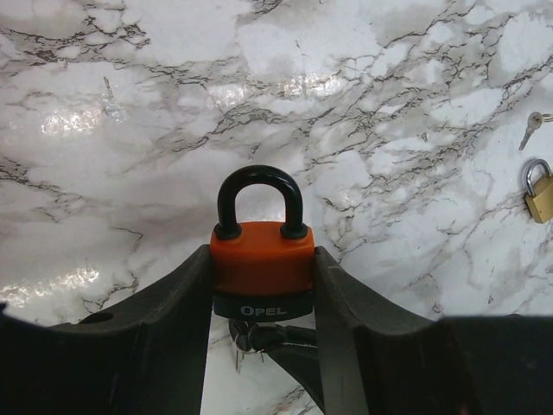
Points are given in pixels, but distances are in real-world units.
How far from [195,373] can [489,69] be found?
0.295 metres

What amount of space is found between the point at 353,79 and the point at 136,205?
0.512 ft

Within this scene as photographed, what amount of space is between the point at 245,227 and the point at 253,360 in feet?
0.447

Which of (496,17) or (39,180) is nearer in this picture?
(39,180)

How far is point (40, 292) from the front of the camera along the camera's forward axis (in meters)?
0.179

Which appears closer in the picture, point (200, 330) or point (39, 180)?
point (200, 330)

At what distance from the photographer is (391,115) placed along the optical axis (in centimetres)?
23.7

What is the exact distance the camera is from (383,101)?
0.762ft

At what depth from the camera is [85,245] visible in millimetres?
182

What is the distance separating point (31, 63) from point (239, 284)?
142 millimetres

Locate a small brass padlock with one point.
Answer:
(540, 194)

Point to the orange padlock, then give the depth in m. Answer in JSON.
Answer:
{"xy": [262, 270], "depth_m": 0.133}

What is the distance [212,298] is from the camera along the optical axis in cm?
13.8

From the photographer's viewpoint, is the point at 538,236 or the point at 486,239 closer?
the point at 486,239

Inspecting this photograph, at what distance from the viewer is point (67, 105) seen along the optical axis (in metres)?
0.166

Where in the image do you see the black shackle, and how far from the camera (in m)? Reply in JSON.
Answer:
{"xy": [259, 203], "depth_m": 0.214}

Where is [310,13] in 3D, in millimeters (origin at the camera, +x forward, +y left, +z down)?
(201, -19, -118)

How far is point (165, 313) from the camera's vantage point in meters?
0.080

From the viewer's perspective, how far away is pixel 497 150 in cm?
28.4

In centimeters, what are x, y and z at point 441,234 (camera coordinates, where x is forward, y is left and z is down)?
(28.0, -13.5, 1.9)
